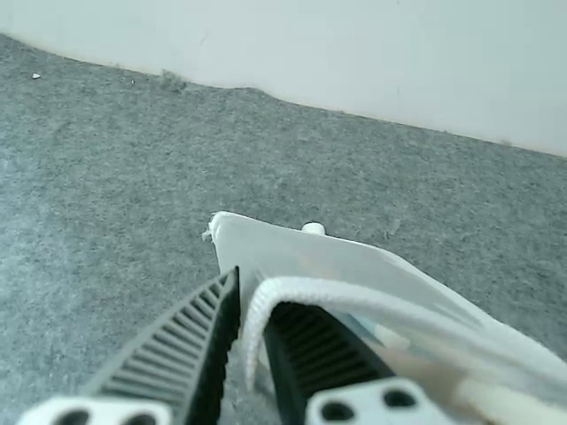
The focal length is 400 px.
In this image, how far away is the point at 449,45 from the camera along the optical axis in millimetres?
357

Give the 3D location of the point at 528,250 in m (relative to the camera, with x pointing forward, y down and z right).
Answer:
(0.324, 0.025, 0.199)

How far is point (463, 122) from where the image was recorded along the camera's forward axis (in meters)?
0.403

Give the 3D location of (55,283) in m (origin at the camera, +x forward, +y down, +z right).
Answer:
(0.278, 0.045, -0.158)

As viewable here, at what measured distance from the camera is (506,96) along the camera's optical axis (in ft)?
1.239

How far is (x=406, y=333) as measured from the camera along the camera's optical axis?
0.122m

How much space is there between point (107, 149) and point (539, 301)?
37.1 centimetres

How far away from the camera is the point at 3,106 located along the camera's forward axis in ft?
1.227

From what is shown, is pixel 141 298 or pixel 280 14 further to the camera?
pixel 280 14

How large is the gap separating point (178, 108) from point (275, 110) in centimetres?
9.5

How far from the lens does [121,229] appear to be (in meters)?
0.306

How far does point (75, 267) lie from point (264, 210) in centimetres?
14.5

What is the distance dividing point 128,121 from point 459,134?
1.074 feet

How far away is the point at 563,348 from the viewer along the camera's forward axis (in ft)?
0.919

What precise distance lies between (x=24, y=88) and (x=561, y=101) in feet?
1.680

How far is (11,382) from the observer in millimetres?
242

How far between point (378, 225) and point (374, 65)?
6.36 inches

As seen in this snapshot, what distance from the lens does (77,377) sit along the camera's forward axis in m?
0.246

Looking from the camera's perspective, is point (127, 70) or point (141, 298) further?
point (127, 70)

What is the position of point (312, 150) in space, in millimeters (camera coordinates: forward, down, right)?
(369, -63, 27)
